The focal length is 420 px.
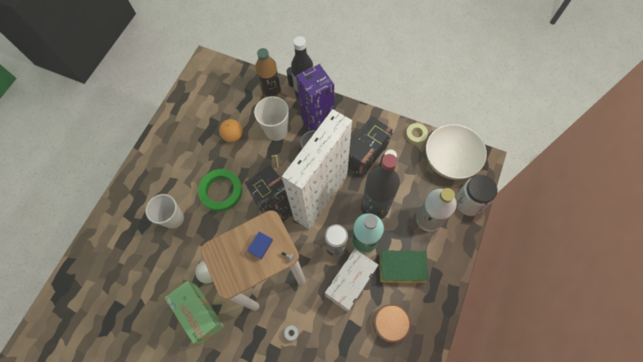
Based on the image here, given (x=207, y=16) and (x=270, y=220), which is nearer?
(x=270, y=220)

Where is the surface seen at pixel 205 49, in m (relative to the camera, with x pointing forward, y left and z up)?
(1.321, 0.367, 0.417)

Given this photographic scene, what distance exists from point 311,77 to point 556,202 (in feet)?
2.043

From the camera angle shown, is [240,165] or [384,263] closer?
[384,263]

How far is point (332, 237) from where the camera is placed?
37.51 inches

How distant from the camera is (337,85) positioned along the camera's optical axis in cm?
203.2

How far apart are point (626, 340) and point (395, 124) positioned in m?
0.793

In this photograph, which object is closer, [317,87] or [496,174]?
[317,87]

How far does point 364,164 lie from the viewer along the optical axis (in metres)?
1.069

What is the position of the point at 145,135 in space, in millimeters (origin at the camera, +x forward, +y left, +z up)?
(1212, 512, 132)

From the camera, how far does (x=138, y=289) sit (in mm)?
1051

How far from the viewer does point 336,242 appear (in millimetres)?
948

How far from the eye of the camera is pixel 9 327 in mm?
1651

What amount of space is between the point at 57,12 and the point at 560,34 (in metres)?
2.364

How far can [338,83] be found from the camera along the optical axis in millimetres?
2035

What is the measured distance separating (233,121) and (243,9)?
1.302 m

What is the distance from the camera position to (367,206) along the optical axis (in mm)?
1035
